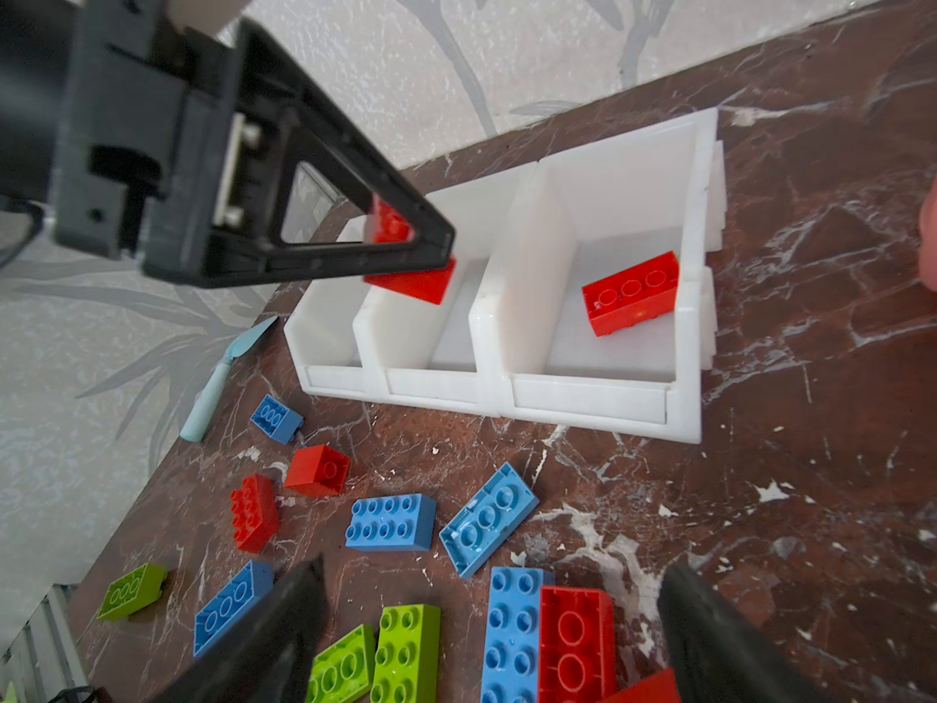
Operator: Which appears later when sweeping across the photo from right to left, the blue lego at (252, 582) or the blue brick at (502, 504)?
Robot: the blue lego
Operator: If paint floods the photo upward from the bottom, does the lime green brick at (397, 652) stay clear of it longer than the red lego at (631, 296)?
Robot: no
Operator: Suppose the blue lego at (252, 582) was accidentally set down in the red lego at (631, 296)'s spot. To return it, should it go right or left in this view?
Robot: left
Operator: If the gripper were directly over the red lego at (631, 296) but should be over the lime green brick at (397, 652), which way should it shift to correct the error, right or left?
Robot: left
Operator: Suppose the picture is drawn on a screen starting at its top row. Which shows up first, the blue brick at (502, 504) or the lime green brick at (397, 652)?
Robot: the blue brick
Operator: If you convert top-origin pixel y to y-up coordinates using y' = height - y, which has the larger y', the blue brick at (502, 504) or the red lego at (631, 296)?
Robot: the red lego
